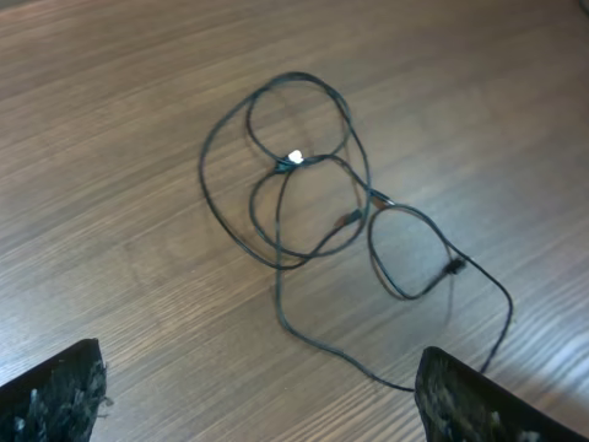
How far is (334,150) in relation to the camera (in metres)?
0.452

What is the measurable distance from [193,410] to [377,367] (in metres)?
0.183

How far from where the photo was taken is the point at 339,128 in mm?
462

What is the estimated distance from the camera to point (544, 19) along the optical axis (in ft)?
1.978

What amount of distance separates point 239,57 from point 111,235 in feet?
0.801

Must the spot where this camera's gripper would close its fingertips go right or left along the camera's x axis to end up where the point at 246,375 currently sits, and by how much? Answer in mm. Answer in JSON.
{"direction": "left", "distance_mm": 38}

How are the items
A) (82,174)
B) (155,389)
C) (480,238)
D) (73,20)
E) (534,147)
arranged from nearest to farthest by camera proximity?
(155,389) < (82,174) < (73,20) < (480,238) < (534,147)

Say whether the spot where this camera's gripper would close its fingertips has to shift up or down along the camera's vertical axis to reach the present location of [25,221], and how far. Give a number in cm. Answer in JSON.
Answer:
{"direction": "up", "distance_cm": 3.3}

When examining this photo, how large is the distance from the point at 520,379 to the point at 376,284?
0.192 m

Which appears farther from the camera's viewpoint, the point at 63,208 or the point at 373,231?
the point at 373,231

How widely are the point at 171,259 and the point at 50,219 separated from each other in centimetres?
11.7

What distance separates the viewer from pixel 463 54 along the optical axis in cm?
54.2

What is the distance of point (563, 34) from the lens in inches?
23.83

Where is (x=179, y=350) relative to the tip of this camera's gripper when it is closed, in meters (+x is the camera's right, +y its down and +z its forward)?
(-0.097, 0.085, 0.262)

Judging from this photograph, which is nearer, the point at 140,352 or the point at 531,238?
the point at 140,352

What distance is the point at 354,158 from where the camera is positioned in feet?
1.498

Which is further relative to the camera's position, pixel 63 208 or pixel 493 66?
pixel 493 66

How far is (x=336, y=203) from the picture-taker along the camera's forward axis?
437mm

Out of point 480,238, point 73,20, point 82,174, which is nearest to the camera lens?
point 82,174

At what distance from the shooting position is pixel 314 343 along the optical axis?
1.285ft

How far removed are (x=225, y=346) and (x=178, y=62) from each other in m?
0.304

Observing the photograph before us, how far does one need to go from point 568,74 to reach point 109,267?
2.142 feet

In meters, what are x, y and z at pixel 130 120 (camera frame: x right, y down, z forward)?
(-0.168, -0.103, 0.397)

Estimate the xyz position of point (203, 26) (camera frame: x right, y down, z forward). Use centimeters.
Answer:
(-10.5, -22.2, 44.6)

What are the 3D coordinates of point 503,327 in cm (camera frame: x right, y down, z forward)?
(23.1, 11.8, 45.5)

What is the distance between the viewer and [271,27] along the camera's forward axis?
1.546 ft

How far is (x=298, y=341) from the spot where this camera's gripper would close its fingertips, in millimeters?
306
